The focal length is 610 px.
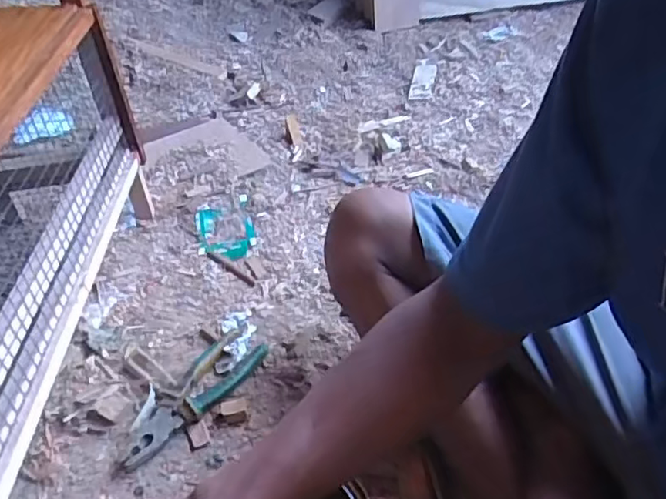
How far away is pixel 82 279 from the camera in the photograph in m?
0.65

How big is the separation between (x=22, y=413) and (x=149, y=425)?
12.6 centimetres

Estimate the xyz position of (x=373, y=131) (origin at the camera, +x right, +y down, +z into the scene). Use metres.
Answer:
(0.071, -0.207, 1.068)

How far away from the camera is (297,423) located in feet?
1.29

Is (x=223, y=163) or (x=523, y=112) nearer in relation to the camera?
(x=223, y=163)

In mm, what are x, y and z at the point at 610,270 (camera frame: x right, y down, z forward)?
(158, 12, 349)

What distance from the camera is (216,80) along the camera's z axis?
1226 mm

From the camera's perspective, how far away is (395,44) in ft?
4.36

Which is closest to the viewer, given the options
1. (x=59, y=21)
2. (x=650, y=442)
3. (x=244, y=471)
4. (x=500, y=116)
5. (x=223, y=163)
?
(x=244, y=471)

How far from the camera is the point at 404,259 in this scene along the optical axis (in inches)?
23.28

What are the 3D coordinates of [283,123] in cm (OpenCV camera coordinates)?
(-8.8, -22.4, 108.6)

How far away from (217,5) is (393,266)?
108.2 cm

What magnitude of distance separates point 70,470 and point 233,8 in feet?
3.74

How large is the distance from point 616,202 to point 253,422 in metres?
0.46

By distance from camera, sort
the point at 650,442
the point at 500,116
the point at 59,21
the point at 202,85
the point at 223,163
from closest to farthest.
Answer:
the point at 650,442
the point at 59,21
the point at 223,163
the point at 500,116
the point at 202,85

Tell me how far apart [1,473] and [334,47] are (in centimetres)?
105.8

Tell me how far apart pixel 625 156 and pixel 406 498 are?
1.303ft

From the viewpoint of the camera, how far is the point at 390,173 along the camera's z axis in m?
0.97

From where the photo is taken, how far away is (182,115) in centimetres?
112.1

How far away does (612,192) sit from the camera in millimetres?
315

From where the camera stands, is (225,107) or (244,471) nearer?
(244,471)

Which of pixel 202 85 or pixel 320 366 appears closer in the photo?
pixel 320 366

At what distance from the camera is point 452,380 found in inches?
15.87
